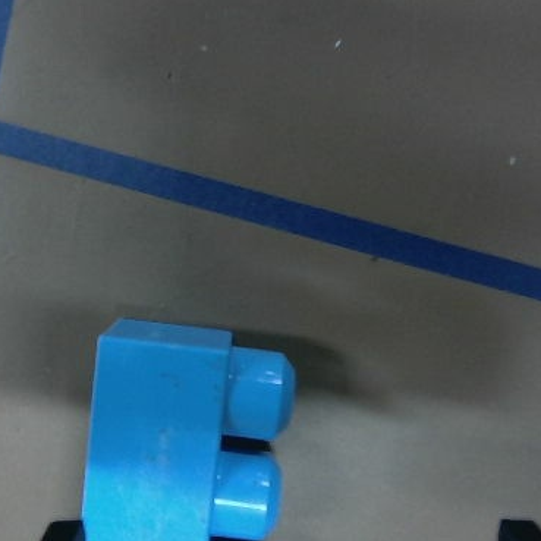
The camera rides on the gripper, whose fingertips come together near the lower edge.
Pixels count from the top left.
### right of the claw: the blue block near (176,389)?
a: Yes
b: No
b

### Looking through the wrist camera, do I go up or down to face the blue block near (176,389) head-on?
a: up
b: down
a

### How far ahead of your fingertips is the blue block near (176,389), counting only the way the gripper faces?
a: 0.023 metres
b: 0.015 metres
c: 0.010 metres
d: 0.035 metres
d

